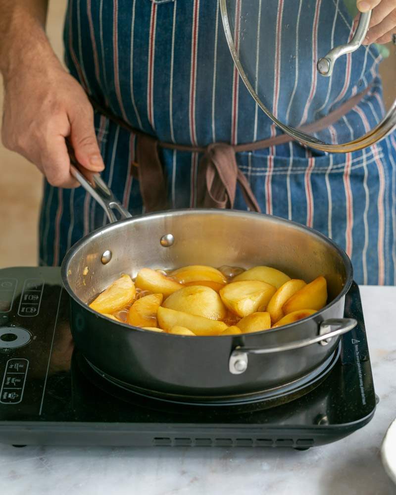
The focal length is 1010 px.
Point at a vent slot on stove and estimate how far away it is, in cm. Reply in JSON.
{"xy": [231, 442], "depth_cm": 80.6}
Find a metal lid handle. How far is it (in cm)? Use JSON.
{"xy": [345, 48], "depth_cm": 84.8}
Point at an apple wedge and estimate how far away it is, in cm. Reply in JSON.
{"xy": [188, 322], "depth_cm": 87.4}
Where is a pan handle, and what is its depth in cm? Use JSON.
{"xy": [321, 339], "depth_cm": 79.0}
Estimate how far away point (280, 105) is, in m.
0.946
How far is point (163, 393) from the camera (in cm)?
82.3
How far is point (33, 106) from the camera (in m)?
1.150
